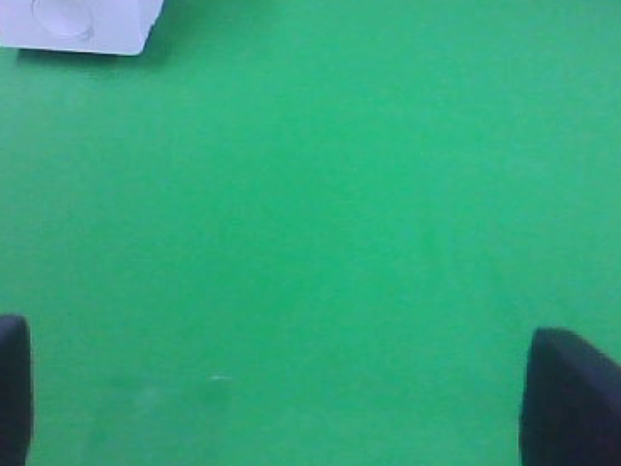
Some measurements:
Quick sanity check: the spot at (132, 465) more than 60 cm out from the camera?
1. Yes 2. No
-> 2. No
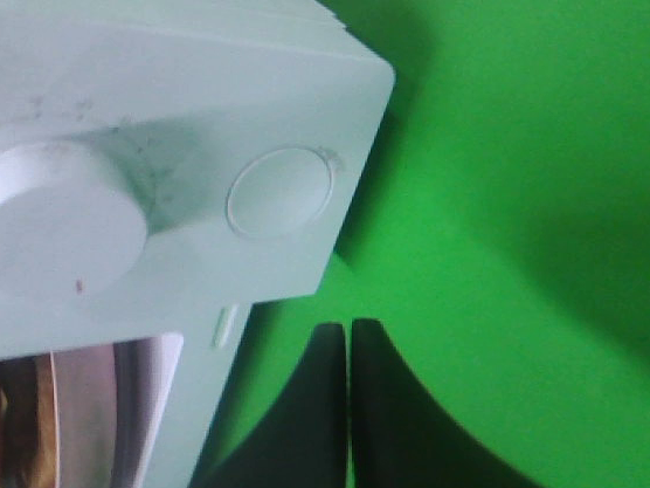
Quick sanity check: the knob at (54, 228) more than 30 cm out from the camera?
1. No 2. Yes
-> 1. No
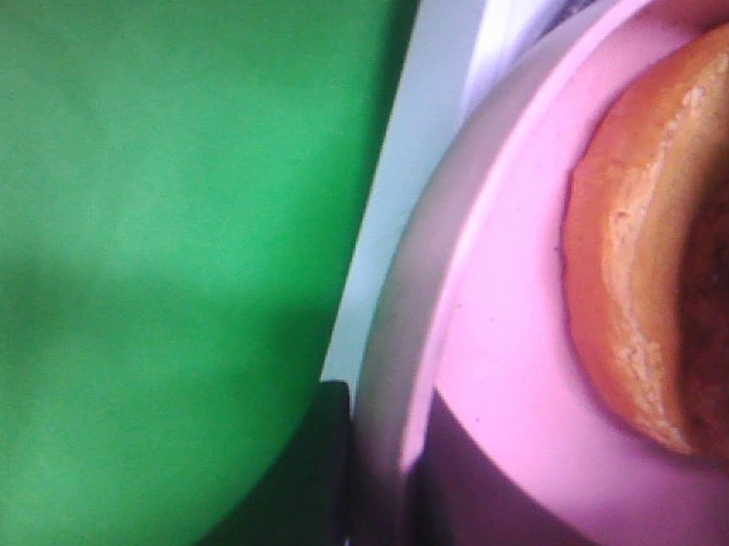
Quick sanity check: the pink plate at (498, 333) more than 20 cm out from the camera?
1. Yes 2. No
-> 2. No
